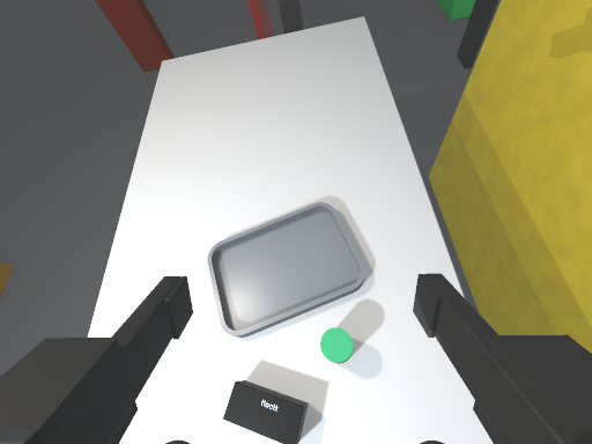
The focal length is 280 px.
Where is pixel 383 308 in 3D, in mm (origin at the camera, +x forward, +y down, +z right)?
(368, 114, 116)

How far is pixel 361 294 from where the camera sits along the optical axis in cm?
38.1

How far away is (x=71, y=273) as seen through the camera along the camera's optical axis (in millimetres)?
1412

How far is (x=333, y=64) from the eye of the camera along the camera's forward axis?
62.3cm

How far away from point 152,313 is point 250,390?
28.9cm

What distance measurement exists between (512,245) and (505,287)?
14.6 cm

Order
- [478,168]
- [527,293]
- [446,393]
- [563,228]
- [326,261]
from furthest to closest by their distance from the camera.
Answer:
[478,168]
[527,293]
[563,228]
[326,261]
[446,393]

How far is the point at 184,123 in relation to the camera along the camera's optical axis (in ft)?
2.017

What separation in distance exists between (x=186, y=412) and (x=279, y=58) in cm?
71.5

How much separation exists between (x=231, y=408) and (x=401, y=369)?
20.3 centimetres

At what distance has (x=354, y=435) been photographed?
31.2 cm

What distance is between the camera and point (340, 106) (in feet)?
1.826

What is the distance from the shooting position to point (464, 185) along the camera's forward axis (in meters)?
1.000

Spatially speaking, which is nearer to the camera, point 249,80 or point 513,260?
point 249,80

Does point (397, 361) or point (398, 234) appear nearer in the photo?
point (397, 361)

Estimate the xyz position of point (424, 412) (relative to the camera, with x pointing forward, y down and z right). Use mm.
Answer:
(311, 213, 144)

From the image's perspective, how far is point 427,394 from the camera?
318 mm
